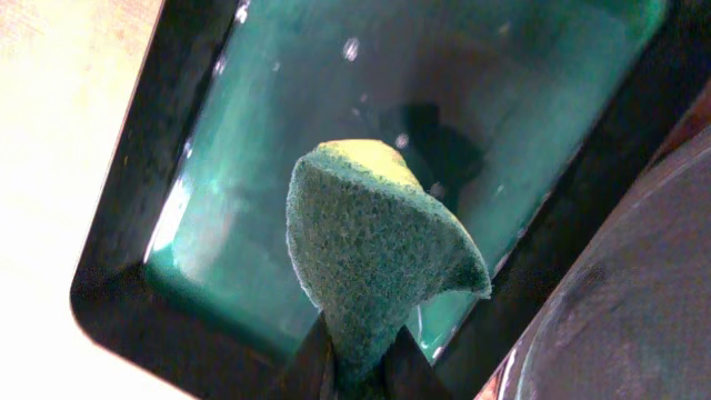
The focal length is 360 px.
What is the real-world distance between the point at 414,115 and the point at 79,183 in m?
0.191

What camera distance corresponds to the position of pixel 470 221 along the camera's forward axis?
0.179 meters

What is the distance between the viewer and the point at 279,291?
0.200 metres

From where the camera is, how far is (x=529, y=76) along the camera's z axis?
162 mm

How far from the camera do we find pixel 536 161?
0.554ft

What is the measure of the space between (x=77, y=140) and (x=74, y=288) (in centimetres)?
8.3

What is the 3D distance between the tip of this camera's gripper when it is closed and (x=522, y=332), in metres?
0.086

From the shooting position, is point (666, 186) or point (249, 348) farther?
point (249, 348)

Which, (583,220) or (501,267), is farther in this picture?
(501,267)

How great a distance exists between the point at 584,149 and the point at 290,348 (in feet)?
0.603

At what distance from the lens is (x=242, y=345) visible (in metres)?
0.207

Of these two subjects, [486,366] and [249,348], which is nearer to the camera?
[486,366]

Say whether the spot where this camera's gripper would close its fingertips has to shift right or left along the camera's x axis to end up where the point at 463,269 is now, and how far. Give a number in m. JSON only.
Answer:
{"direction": "right", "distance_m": 0.026}

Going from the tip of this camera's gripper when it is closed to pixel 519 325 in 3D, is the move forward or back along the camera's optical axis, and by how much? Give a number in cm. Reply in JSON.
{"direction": "forward", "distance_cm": 5.4}

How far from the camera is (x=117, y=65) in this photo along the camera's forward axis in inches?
7.32

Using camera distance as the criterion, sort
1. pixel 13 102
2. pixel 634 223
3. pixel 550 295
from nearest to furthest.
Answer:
pixel 550 295, pixel 634 223, pixel 13 102

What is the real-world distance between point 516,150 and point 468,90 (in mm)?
36

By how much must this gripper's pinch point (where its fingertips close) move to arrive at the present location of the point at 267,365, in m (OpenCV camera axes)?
(-0.051, 0.060, 0.110)

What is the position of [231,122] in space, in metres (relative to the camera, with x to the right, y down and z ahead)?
(-0.064, -0.040, 0.183)

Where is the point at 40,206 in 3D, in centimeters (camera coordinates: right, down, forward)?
(-18.7, 0.3, 20.9)

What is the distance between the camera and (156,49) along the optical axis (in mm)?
142

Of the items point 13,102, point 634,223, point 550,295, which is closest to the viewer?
point 550,295

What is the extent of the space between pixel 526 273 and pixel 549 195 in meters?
0.040

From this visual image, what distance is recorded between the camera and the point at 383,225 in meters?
0.076

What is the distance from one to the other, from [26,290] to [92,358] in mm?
59

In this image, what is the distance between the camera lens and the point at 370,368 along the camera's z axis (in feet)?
0.266

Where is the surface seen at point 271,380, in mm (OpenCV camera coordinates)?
(-48, 100, 199)
